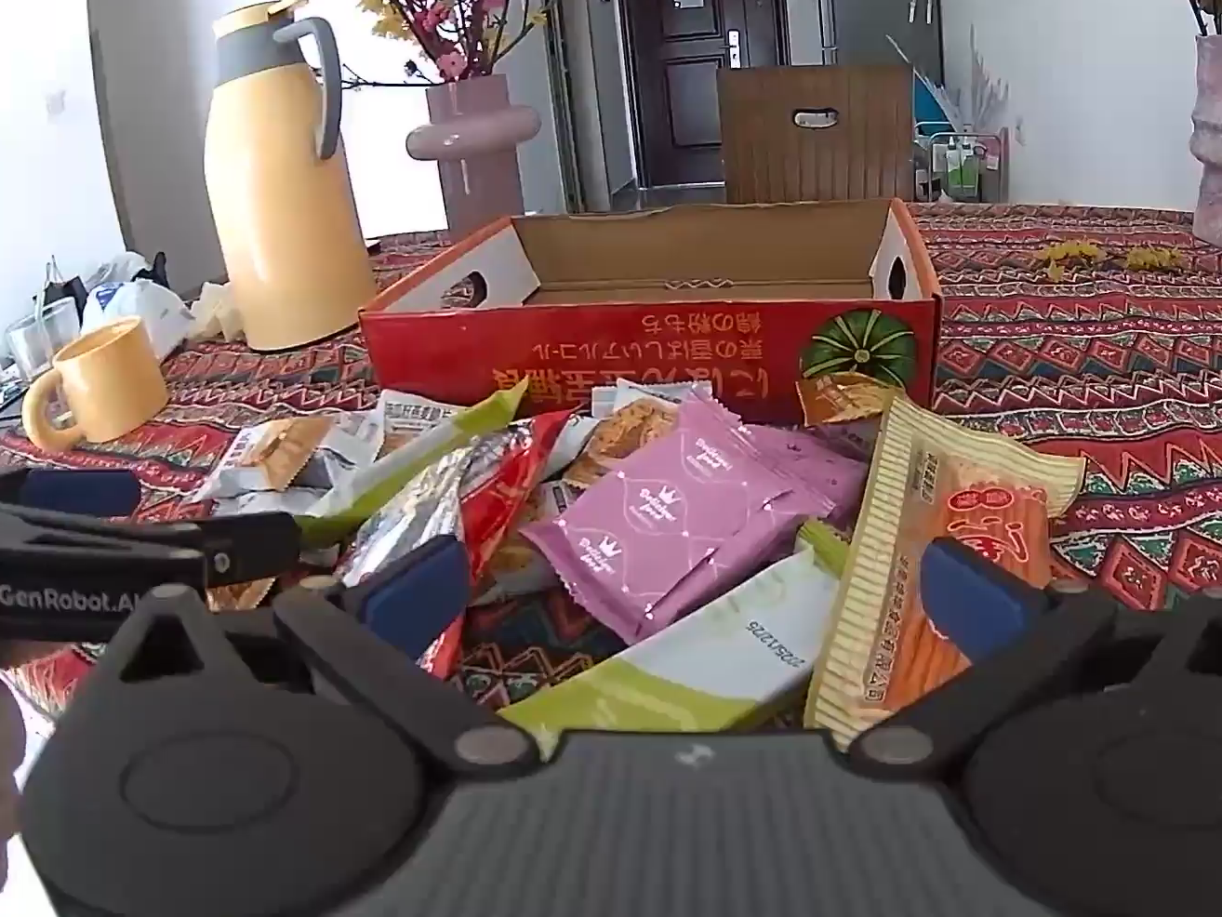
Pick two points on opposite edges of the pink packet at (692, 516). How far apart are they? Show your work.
Actual size ≈ 8.7 cm
Opposite edges: (582, 605), (766, 457)
Size in the image = √((766 − 582)² + (605 − 457)²) = 236 px
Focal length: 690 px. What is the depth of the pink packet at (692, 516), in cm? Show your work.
Depth = focal length × actual size / size in the image = 690 × 8.7 / 236 = 25.4 cm
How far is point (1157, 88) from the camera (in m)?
0.960
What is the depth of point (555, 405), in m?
0.376
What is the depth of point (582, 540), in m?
0.239
